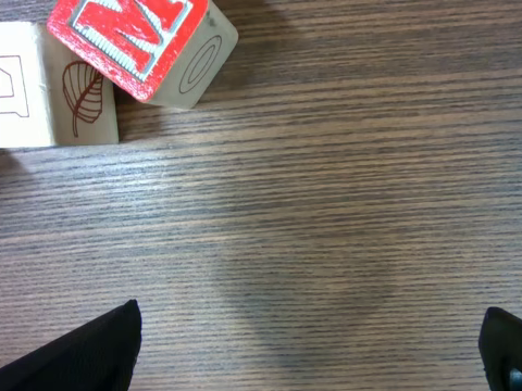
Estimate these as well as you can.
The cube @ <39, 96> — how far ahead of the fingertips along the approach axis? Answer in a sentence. The approach depth from the fingertips to the cube @ <39, 96> is about 1.8 centimeters.
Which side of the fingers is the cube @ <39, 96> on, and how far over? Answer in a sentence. The left/right gap between the gripper fingers and the cube @ <39, 96> measures 6.8 centimeters left.
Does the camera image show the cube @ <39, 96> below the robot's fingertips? No.
